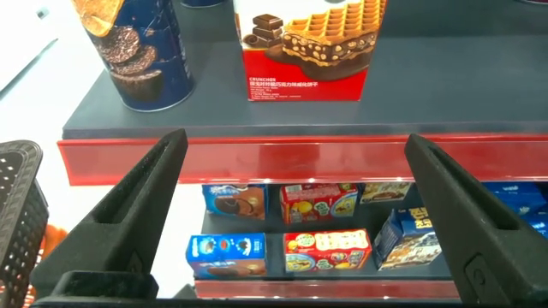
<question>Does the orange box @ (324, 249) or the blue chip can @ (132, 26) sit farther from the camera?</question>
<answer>The orange box.</answer>
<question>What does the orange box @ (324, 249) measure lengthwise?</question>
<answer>About 15.2 centimeters.</answer>
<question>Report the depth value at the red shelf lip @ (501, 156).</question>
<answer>About 20.9 centimeters.</answer>
